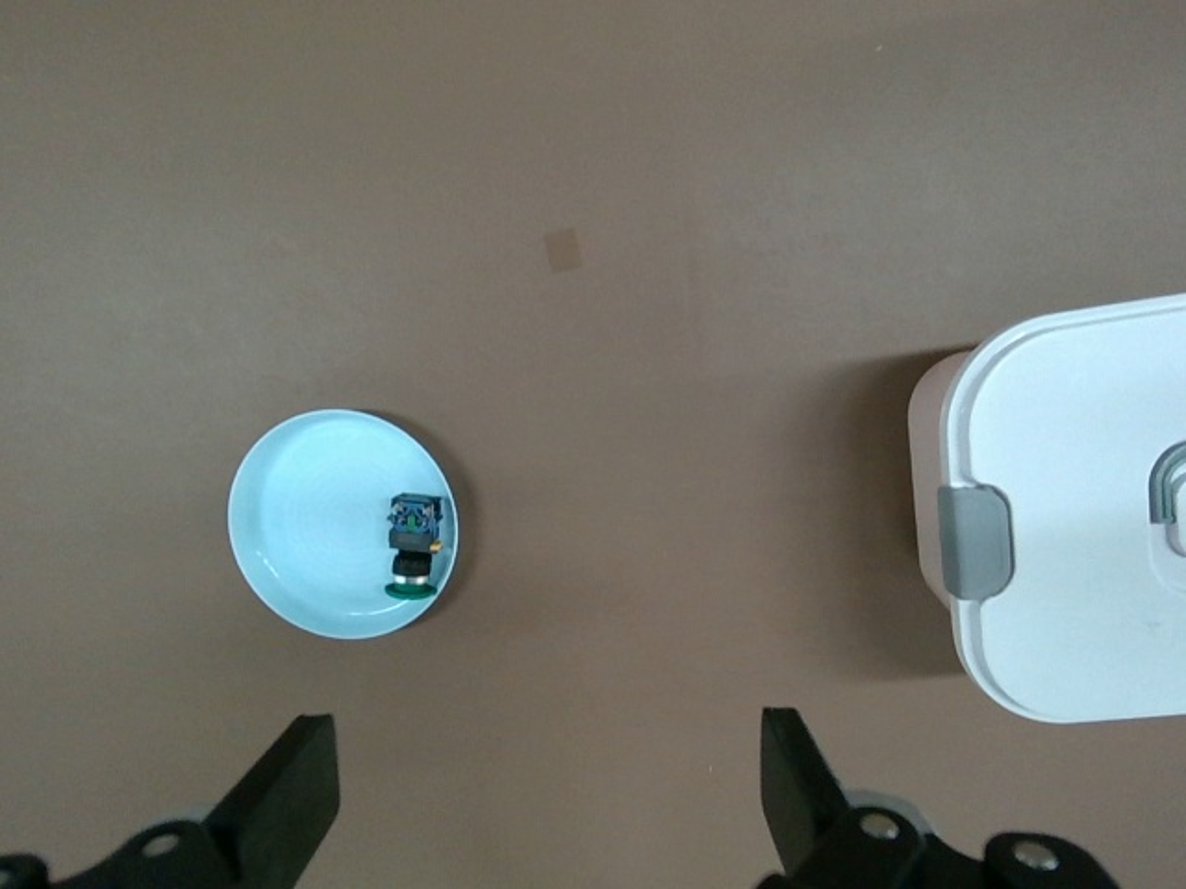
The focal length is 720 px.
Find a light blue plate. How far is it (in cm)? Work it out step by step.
Position in the image: (315, 486)
Endpoints: (228, 524), (456, 524)
Apparent size = 456 - 228 = 228 px
Real size ≈ 18.3 cm
Depth = focal length · real size / apparent size = 720 · 18.3 / 228 = 57.8 cm
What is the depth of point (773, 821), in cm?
14.1
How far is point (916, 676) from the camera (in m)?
0.568
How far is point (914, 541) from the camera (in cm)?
55.3
